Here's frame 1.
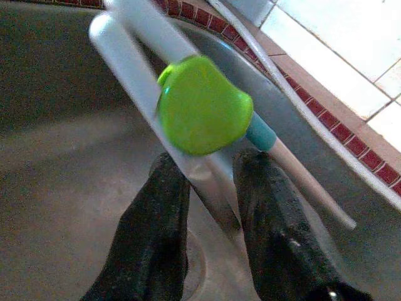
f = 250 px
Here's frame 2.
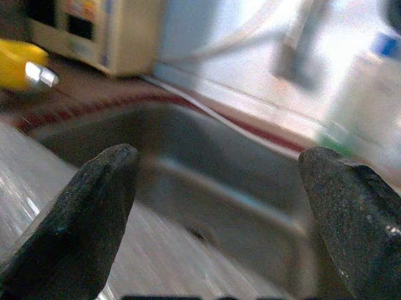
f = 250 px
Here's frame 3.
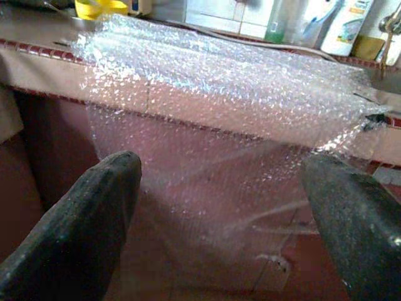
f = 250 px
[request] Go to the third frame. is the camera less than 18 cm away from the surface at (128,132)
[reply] No
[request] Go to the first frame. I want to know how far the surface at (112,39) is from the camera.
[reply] About 6.3 cm
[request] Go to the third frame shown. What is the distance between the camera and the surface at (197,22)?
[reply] About 86.6 cm
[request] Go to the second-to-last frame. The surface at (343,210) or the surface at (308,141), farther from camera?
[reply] The surface at (308,141)
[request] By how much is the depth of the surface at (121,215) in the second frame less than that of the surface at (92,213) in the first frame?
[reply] 17.7 cm
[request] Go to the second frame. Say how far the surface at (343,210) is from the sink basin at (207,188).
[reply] About 44.4 cm
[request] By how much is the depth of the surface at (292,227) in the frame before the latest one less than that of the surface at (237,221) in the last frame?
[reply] 9.4 cm
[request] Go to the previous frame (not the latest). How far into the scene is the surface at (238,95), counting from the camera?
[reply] About 53.2 cm
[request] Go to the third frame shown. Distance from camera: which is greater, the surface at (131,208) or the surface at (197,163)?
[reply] The surface at (197,163)
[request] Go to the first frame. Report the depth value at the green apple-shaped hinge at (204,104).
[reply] About 6.7 cm
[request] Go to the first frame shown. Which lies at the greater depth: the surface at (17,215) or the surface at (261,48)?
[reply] The surface at (261,48)
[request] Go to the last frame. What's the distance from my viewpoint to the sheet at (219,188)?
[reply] About 49.8 cm
